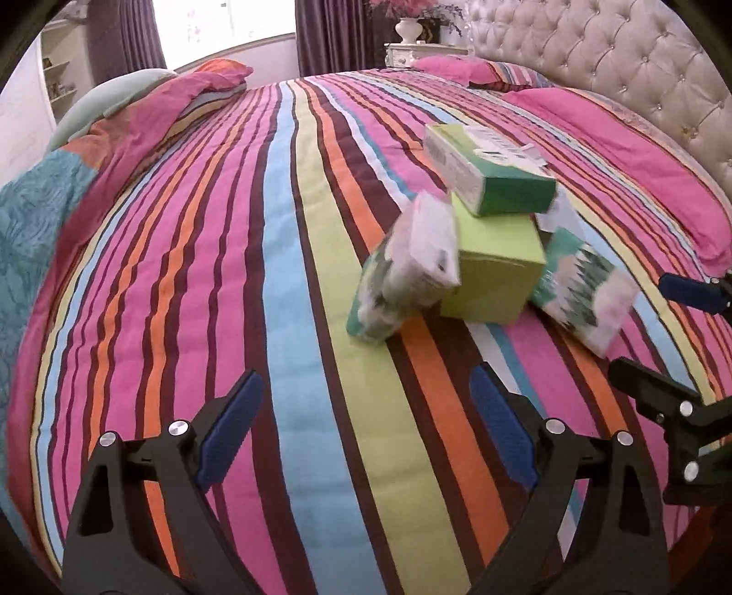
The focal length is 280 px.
- From where the camera is, is the point at column 391, row 534 the more distant one compared to the green-white pack at column 581, row 288? Return JSON.
- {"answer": false}
- closer one? the point at column 252, row 345 / the lime green box at column 497, row 270
Return JSON.
- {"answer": "lime green box at column 497, row 270"}
- Which of the dark green box at column 490, row 176 and the striped bedspread at column 293, row 283 is at the front, depth-wise? Return JSON.
- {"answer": "dark green box"}
- Note to self: check how much farther the point at column 423, row 181 is from the camera than the point at column 237, row 333. Measure in millimeters. Return JSON.
- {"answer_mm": 92}
